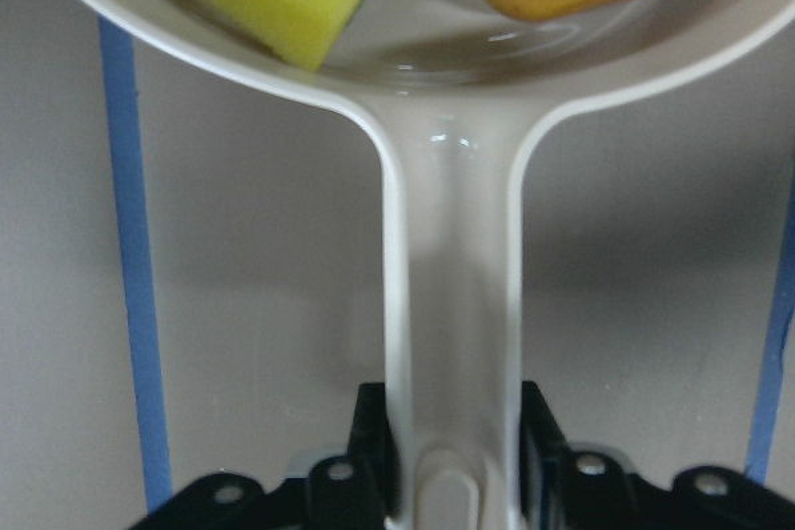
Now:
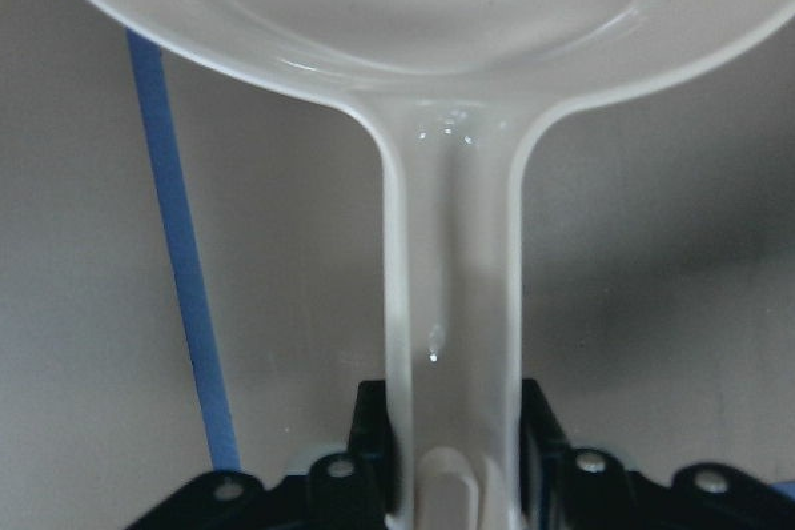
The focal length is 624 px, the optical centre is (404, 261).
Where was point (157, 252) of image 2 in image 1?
[112, 277]
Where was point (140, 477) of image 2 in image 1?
[72, 486]
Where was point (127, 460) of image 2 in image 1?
[60, 469]
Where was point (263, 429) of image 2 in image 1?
[199, 457]
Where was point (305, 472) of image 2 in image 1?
on the gripper
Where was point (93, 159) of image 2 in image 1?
[55, 175]
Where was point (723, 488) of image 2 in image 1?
on the gripper
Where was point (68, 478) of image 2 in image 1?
[0, 479]
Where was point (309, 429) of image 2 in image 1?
[245, 463]
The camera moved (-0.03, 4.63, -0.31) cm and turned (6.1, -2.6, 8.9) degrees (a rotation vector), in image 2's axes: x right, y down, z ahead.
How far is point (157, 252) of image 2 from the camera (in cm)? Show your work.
Match in image 1: (112, 277)
Lens distortion: small
With the camera's turn undone = (112, 277) rotated by (-6.1, 2.6, -8.9) degrees = (153, 385)
Disparity in y = 385 - 252 = 133 px
Pixels from centre = 385 - 261 = 124 px
Depth = (focal length × move down - pixels from centre × move ahead) / disparity = (624 × 4.63 - 124 × (-0.31)) / 133 = (2889.12 - (-38.44)) / 133 = 2927.56 / 133 = 22.0 cm
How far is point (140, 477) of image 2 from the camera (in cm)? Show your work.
Match in image 1: (72, 486)
Lens distortion: small
With the camera's turn undone = (72, 486) rotated by (-6.1, 2.6, -8.9) degrees = (137, 607)
Disparity in y = 607 - 477 = 130 px
Pixels from centre = 607 - 261 = 346 px
Depth = (focal length × move down - pixels from centre × move ahead) / disparity = (624 × 4.63 - 346 × (-0.31)) / 130 = (2889.12 - (-107.26)) / 130 = 2996.38 / 130 = 23.0 cm
